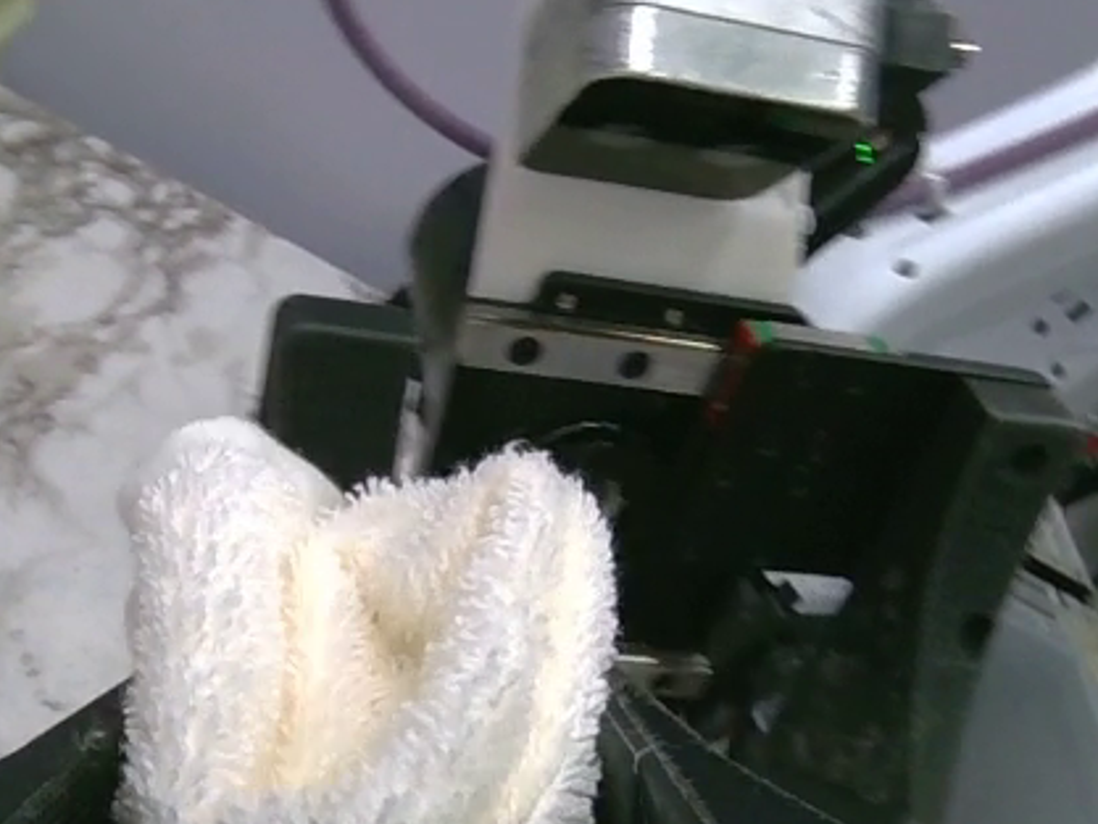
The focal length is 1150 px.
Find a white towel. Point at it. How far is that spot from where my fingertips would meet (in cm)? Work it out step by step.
Where the fingertips would meet: pixel (367, 688), depth ≈ 14.9 cm
White towel: pixel (369, 630), depth ≈ 11.3 cm
Forward = object depth - fingertip depth = 11.3 - 14.9 = -3.6 cm
Right of the fingertips ≈ 0.2 cm
Down from the fingertips ≈ -1.0 cm
Total distance = sqrt(forward^2 + right^2 + down^2) = sqrt((-3.6)^2 + 0.2^2 + (-1.0)^2) = 3.7 cm
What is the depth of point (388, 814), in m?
0.098
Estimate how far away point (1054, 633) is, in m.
0.976
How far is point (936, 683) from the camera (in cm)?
20.4
